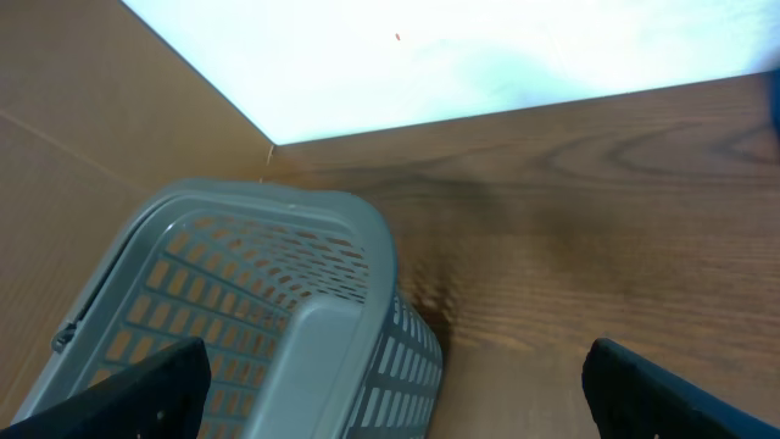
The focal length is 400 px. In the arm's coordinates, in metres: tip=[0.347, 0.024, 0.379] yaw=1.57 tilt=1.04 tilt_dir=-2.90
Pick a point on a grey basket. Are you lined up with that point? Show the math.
Grey basket: pixel (248, 266)
Going straight down, the gripper lands at: (535, 432)
Offset right in the image ~ -0.286 m
Offset up in the image ~ 0.172 m
Image right, in the arm's axes = (cos(yaw), sin(yaw)) = (cos(1.57), sin(1.57)) = (0.001, 1.000)
Image up, in the arm's axes = (-sin(yaw), cos(yaw)) = (-1.000, 0.001)
Move = offset right * image right + offset up * image up = -0.286 * (0.001, 1.000) + 0.172 * (-1.000, 0.001) = (-0.172, -0.286) m
New position = tip + move = (0.347, 0.024) + (-0.172, -0.286) = (0.175, -0.262) m
Distance to move = sqrt((-0.172)**2 + (-0.286)**2) = 0.334 m
Lined up (within 0.02 m)? 0.334 >= 0.02, so no
